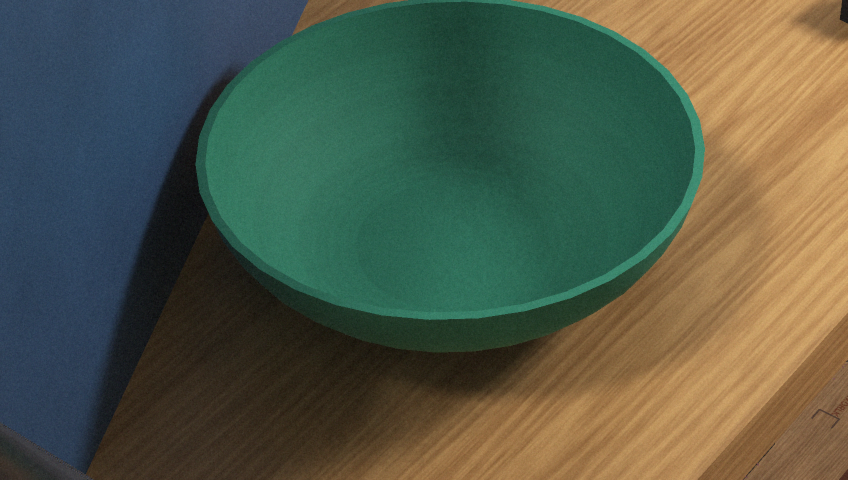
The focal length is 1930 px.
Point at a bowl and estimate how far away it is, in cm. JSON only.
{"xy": [450, 171], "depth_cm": 65.6}
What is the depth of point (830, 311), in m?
0.605
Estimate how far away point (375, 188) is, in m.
0.650
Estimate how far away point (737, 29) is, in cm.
71.8
